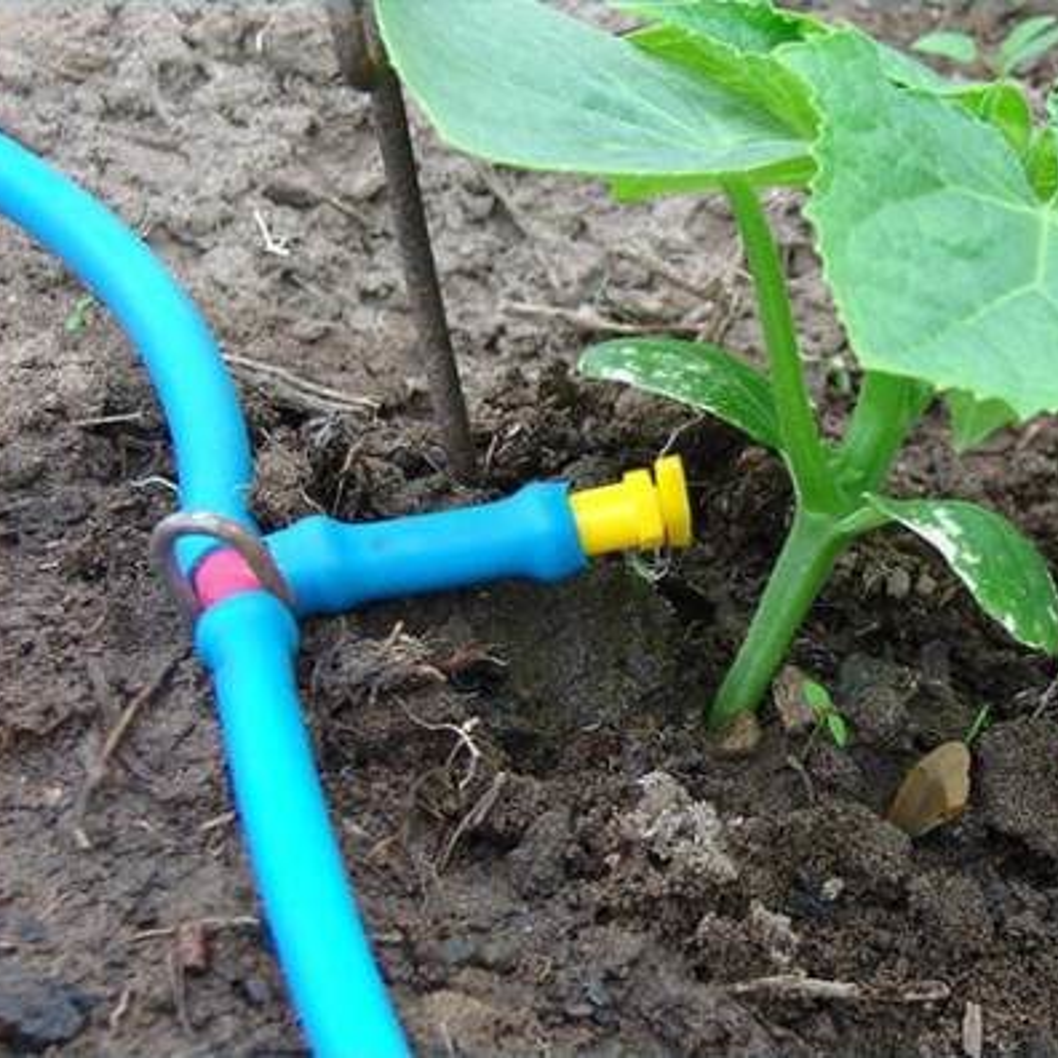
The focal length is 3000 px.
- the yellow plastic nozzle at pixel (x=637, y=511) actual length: 0.018m
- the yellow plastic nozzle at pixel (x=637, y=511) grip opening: 0.012m
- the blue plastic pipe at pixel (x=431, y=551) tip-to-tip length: 0.046m
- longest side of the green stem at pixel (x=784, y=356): 0.050m
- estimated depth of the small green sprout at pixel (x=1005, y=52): 0.609m
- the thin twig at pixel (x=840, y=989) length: 0.032m
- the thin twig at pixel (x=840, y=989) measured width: 0.003m
